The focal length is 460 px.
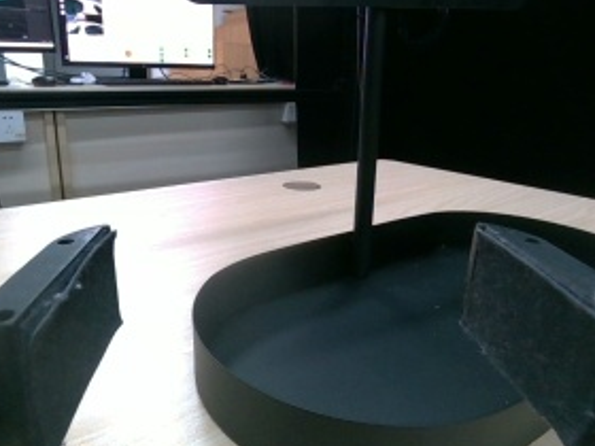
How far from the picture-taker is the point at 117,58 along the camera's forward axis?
5.147ft

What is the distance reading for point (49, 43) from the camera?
3.924 ft

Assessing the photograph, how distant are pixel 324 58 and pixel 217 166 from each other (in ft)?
1.773

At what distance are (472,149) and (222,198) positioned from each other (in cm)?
78.0

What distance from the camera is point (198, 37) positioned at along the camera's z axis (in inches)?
67.83

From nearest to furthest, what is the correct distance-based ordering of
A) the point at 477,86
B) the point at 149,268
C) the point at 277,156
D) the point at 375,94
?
the point at 375,94
the point at 149,268
the point at 477,86
the point at 277,156

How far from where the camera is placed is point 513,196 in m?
0.591

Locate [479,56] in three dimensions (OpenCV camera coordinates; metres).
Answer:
(0.399, -0.371, 1.069)

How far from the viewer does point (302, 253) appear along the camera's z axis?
29.5cm

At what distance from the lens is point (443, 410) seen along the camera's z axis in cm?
19.8

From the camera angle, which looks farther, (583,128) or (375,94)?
(583,128)

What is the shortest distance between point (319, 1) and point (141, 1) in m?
1.553

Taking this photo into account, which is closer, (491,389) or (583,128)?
(491,389)

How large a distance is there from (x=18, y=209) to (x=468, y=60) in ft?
3.263

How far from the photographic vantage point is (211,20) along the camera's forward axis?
1729mm

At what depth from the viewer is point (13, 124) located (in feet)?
4.012

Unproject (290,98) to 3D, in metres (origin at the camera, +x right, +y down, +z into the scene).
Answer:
(-0.029, -0.414, 1.542)
